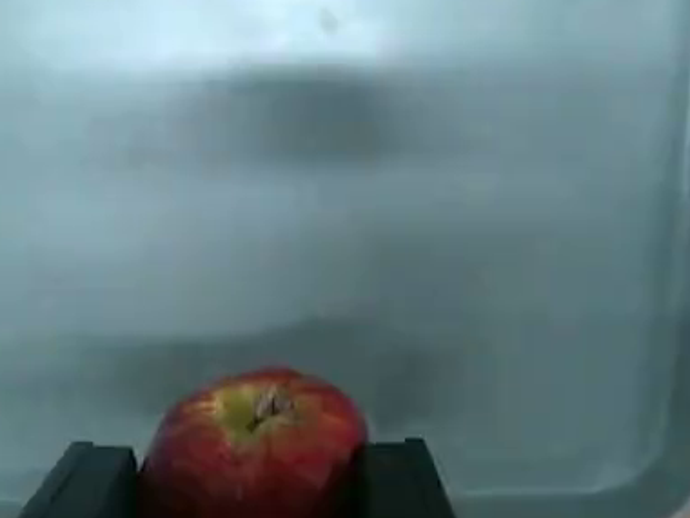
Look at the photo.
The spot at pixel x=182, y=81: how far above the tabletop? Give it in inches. Its height is 0.0 inches.
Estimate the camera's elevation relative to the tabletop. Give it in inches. It's 8.6 inches up.
